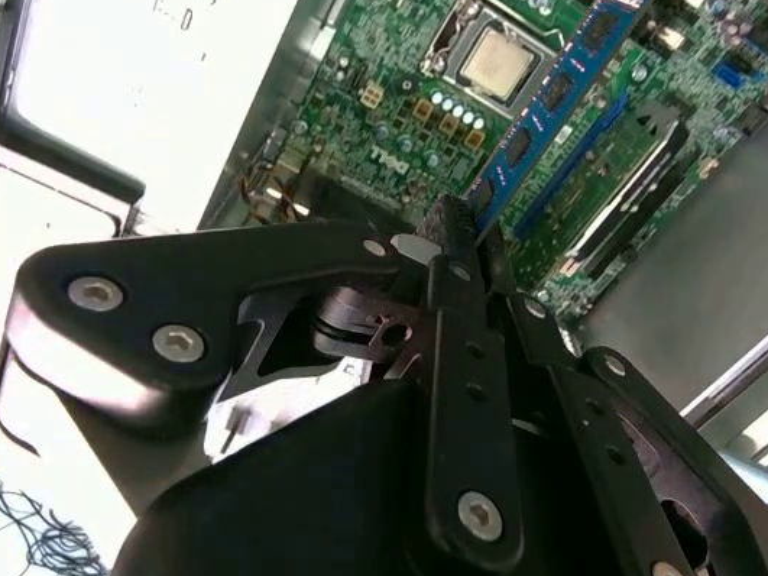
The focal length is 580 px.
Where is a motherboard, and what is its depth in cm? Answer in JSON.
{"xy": [460, 26], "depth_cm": 31.8}
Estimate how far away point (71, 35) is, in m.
0.192
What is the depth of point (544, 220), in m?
0.355
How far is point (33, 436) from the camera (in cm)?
7.7
